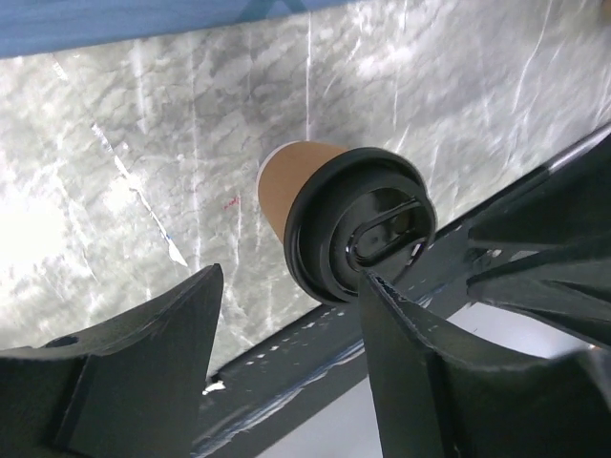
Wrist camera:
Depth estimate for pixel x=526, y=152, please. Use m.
0.382 m

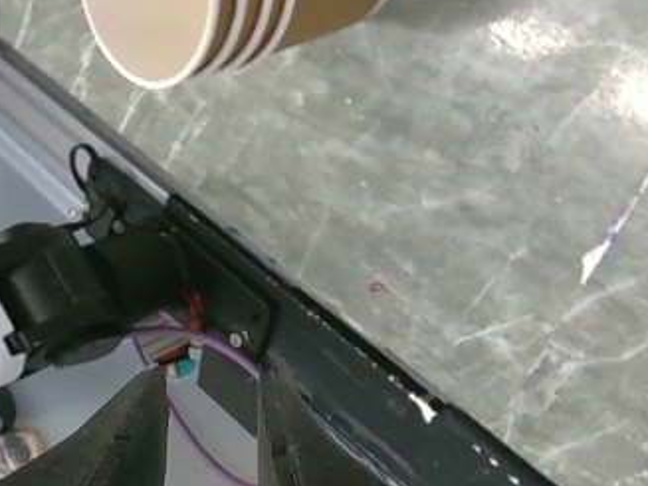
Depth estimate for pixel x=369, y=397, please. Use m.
0.468 m

